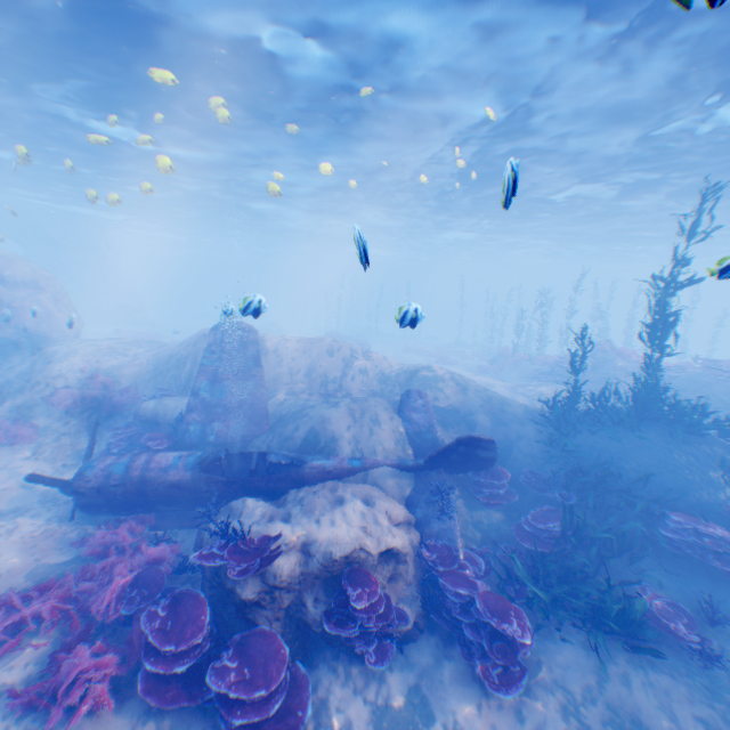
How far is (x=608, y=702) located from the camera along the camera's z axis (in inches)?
244

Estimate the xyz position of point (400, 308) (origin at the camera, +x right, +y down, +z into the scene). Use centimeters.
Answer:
(71, -111, 719)

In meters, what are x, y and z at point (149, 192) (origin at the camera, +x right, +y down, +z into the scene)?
(-7.63, -6.13, 12.95)

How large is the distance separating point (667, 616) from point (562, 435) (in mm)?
4885

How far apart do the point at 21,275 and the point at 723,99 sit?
3356cm

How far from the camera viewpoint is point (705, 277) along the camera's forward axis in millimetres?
64562

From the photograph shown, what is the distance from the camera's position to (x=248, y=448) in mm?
10930

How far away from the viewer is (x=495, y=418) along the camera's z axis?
12.3m

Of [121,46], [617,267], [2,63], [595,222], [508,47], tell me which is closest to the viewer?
[508,47]

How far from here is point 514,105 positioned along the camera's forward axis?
13.8 metres

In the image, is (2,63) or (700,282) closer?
(2,63)

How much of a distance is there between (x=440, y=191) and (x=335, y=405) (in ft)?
66.2

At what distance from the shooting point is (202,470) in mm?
9016

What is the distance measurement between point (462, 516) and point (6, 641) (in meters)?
9.09

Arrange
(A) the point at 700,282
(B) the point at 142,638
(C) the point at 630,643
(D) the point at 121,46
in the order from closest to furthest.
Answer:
(B) the point at 142,638 < (C) the point at 630,643 < (D) the point at 121,46 < (A) the point at 700,282

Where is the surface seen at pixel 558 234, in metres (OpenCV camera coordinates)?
(19.30, -13.04, 36.44)

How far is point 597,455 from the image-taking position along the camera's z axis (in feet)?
34.6

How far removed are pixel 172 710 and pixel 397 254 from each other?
202 ft

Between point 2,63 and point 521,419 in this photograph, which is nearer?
point 521,419

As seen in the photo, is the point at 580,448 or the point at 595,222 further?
the point at 595,222

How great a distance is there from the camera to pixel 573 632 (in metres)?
7.21

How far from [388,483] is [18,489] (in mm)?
10170

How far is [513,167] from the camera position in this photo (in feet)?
12.1
